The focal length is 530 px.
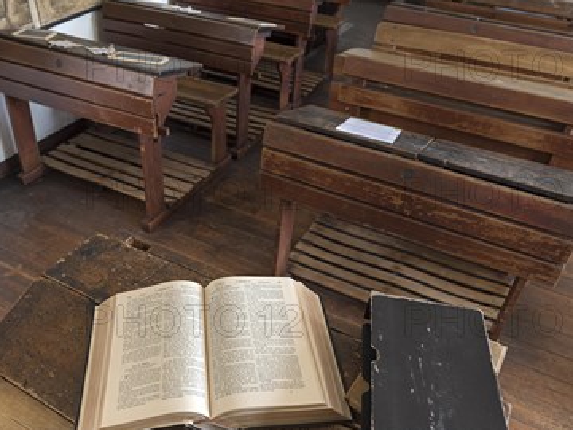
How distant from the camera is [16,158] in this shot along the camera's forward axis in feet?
9.62

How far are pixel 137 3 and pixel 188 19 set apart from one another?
1.23ft

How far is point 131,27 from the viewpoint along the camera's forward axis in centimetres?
324

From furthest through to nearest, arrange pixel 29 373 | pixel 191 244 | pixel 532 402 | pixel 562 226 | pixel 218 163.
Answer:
1. pixel 218 163
2. pixel 191 244
3. pixel 532 402
4. pixel 562 226
5. pixel 29 373

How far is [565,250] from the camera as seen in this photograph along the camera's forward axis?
1.69 metres

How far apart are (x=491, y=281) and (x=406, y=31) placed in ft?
4.49

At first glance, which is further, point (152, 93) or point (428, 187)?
point (152, 93)

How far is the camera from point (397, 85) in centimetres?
243

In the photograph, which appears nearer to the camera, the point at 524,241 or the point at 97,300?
the point at 97,300

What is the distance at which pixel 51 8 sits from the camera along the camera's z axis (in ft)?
9.46

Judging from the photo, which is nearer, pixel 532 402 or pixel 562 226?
pixel 562 226

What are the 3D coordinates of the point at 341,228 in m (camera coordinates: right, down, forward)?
(0.25, 0.07, 2.54)

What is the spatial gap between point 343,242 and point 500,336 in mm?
748

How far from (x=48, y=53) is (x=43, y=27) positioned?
2.05 ft

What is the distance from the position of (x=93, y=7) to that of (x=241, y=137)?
3.96 ft

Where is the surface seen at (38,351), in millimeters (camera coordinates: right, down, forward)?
(-477, 262, 974)

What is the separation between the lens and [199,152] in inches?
129

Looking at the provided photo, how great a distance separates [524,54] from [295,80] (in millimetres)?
1567

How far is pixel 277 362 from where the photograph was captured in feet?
3.00

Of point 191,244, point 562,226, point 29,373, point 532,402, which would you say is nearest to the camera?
point 29,373

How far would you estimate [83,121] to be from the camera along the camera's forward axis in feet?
11.0

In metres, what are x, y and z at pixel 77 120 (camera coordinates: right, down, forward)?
(-1.34, -0.60, 3.30)

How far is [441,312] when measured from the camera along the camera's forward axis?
3.25ft
